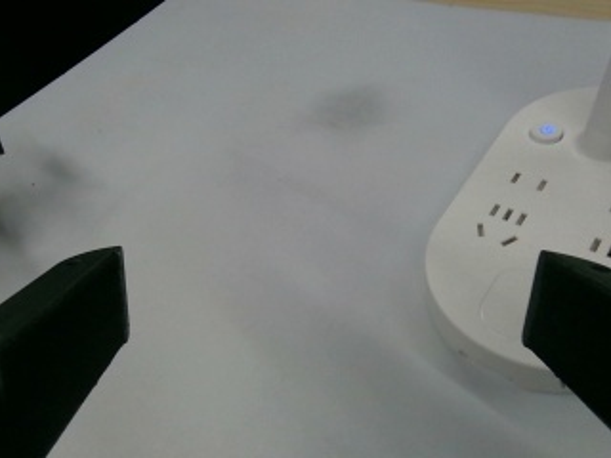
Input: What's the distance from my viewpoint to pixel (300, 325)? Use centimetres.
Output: 23.3 centimeters
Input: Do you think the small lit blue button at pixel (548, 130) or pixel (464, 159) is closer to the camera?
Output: the small lit blue button at pixel (548, 130)
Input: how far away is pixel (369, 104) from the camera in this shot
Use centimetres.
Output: 32.6 centimeters
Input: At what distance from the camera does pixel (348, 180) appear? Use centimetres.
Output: 28.7 centimeters
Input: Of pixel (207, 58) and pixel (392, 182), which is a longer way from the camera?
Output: pixel (207, 58)
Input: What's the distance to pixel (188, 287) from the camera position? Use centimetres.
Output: 26.9 centimeters
